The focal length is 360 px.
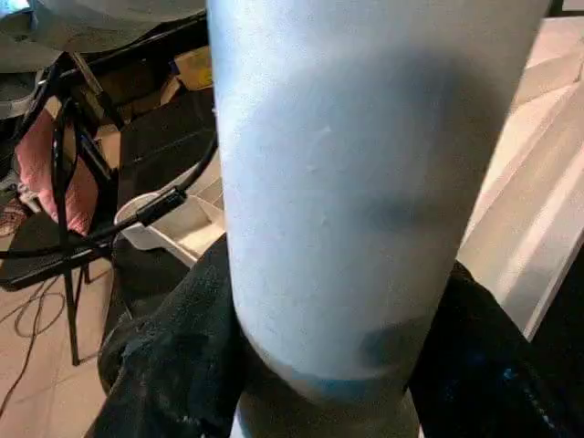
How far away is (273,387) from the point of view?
0.234ft

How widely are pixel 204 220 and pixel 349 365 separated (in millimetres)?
316

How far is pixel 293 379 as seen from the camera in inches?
2.68

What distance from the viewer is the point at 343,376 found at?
2.62 inches

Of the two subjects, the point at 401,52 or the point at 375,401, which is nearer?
the point at 401,52

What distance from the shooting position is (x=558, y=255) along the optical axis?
20.8 cm

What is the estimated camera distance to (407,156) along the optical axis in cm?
4.6

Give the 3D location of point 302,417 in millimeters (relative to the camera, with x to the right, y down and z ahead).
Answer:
(2, 40, 73)

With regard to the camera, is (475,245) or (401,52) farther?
(475,245)

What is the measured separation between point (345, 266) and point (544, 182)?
262 millimetres

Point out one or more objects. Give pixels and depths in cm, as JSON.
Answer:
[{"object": "leg", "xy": [365, 182], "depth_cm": 4.8}]

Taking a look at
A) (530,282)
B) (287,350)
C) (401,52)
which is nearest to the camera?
(401,52)

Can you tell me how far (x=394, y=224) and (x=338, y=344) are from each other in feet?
0.081

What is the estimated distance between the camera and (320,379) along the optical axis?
2.63 inches

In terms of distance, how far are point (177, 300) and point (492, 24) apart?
2.56 inches

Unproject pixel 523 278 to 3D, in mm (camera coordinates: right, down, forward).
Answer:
(130, 33, 202)

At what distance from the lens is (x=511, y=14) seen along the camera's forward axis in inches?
1.58

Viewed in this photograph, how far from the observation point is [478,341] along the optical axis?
2.58 inches
